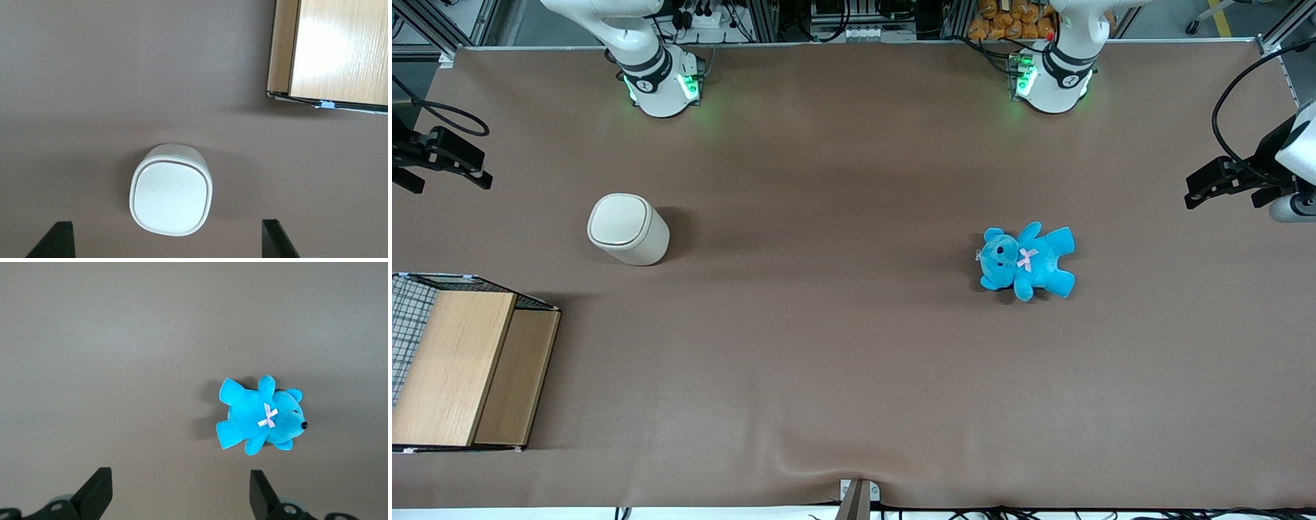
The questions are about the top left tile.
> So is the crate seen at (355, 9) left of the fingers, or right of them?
Pretty sure it's right.
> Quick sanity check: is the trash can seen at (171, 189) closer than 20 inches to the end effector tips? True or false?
True
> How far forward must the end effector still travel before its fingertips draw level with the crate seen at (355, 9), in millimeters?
Roughly 333 millimeters.
